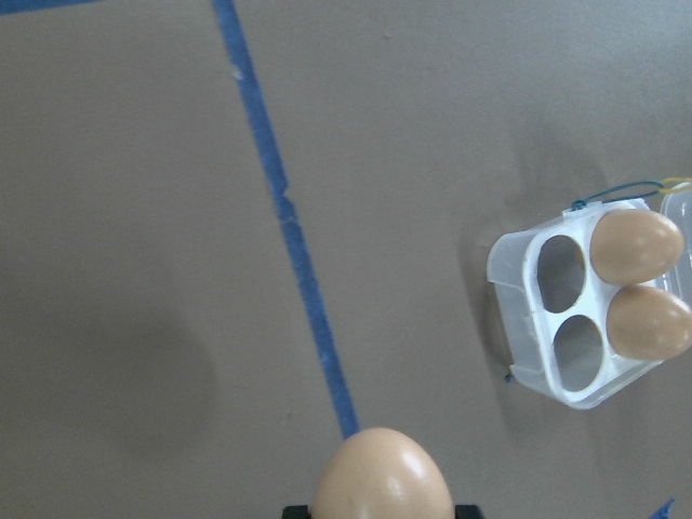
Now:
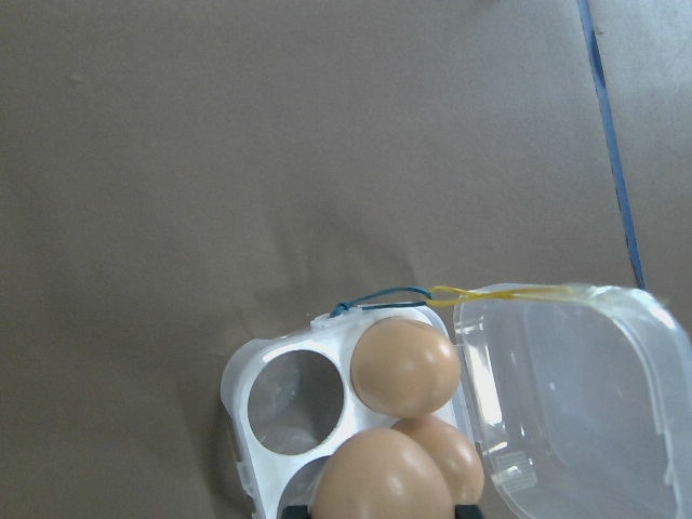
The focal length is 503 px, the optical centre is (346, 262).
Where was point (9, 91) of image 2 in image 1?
[347, 47]
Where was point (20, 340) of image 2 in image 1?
[368, 235]
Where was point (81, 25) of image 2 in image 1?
out of view
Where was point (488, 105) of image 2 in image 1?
[652, 36]
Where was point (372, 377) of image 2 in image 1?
[613, 253]
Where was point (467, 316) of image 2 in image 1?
[672, 206]
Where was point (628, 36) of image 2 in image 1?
out of view
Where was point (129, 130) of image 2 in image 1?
[420, 73]
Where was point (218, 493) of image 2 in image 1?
[489, 348]
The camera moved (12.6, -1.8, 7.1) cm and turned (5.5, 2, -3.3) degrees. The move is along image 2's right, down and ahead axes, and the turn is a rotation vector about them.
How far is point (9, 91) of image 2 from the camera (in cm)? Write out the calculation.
Match in image 1: (347, 47)
Lens distortion: small
With the camera's turn undone = (347, 47) rotated by (-5.5, -2, 3.3) degrees = (340, 102)
Parallax in x = 340 − 9 = 331 px
Pixels from centre = 340 − 346 = -6 px
Depth = (focal length × move right − pixels from centre × move ahead) / parallax = (503 × 12.6 − (-6) × 7.1) / 331 = (6337.8 − (-42.6)) / 331 = 6380.4 / 331 = 19.3 cm
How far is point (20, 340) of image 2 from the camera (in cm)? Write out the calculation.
Match in image 1: (368, 235)
Lens distortion: small
With the camera's turn undone = (368, 235) rotated by (-5.5, -2, 3.3) degrees = (351, 284)
Parallax in x = 351 − 20 = 331 px
Pixels from centre = 351 − 346 = 5 px
Depth = (focal length × move right − pixels from centre × move ahead) / parallax = (503 × 12.6 − 5 × 7.1) / 331 = (6337.8 − 35.5) / 331 = 6302.3 / 331 = 19.0 cm
